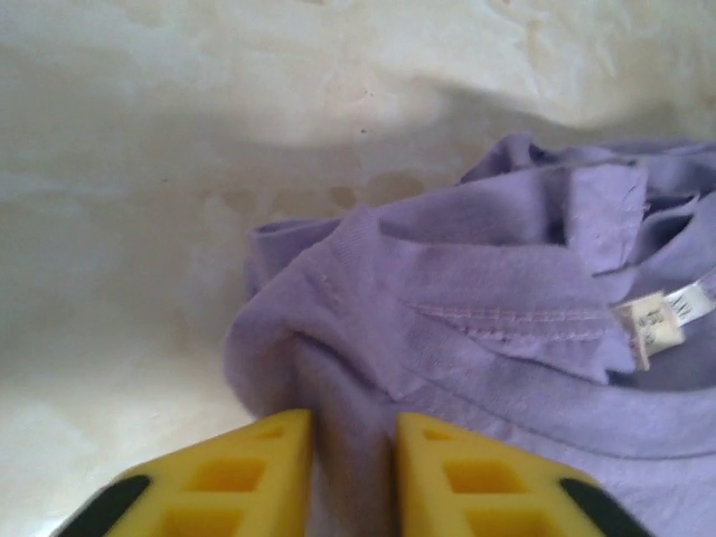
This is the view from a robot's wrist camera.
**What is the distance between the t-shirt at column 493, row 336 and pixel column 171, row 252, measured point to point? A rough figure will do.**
I get 10 cm.

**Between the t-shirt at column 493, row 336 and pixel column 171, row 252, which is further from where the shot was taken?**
That would be pixel column 171, row 252.

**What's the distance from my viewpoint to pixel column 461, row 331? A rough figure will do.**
Somewhere near 10 cm.

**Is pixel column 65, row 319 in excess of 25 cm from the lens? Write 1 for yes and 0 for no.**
0

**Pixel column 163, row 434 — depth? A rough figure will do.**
Looks like 13 cm.

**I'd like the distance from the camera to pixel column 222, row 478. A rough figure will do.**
It's about 7 cm away.

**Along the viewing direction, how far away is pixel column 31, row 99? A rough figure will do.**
Its depth is about 12 cm.

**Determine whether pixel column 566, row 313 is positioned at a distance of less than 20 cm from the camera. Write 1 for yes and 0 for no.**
1

